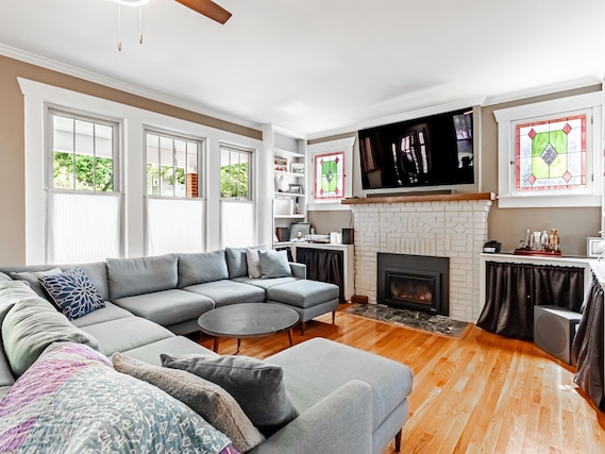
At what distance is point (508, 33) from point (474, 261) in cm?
234

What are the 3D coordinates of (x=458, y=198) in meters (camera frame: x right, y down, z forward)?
(1.84, -0.34, 3.76)

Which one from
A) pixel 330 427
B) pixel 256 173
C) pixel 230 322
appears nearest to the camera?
pixel 330 427

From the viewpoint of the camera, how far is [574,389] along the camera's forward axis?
230 centimetres

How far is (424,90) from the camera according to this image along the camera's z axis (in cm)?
357

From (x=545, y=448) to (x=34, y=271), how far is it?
387 cm

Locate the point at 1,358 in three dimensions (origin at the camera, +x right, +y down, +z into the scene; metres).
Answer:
(-1.11, 0.49, 1.23)

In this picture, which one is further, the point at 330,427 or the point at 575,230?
the point at 575,230

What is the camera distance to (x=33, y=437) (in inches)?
28.9

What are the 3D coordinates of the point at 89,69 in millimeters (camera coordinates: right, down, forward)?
(-2057, -1525, 3197)

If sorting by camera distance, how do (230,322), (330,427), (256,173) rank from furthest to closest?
(256,173)
(230,322)
(330,427)

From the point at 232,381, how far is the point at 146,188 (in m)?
3.32

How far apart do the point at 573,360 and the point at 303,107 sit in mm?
3790

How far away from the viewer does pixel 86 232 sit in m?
3.38

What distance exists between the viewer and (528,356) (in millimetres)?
2862

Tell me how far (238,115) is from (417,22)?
9.15 ft

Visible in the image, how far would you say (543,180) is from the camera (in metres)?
3.48

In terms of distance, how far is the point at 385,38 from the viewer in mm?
2533

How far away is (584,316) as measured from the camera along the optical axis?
94.6 inches

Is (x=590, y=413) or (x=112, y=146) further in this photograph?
(x=112, y=146)

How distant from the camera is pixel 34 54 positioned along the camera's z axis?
9.56 ft

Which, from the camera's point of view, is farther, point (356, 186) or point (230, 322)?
point (356, 186)

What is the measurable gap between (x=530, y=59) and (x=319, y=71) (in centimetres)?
188
